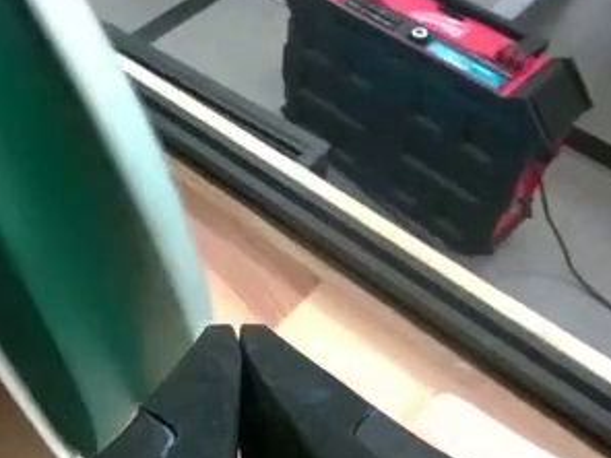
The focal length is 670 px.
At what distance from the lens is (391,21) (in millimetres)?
1200

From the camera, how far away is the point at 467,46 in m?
1.17

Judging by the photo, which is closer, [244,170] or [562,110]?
[244,170]

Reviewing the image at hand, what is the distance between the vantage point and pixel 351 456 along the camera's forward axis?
66mm

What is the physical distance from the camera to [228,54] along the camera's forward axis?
1.73 meters

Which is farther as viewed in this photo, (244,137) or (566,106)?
(566,106)

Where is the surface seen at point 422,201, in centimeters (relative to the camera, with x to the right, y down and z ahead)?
(21.7, -5.3, 135.5)

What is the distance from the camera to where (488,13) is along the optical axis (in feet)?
3.98

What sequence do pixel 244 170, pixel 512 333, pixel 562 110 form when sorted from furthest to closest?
1. pixel 562 110
2. pixel 244 170
3. pixel 512 333

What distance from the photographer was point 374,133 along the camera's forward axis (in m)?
1.34

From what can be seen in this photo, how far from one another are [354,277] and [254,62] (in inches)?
57.13

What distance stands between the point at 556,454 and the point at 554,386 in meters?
0.03

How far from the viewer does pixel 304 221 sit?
34.2 cm

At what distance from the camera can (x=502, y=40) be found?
1181mm

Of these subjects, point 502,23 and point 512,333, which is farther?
point 502,23

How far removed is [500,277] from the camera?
137.1cm

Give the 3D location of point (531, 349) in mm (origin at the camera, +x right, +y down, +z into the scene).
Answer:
(95, 52, 307)

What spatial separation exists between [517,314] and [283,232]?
0.12 metres

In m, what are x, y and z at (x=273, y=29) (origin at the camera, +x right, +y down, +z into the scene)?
(-0.090, -0.524, 1.793)

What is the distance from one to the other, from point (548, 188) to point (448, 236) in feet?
0.98

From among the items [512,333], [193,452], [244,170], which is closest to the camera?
[193,452]

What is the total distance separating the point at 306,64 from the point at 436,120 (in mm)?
298

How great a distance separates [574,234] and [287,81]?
0.66 metres
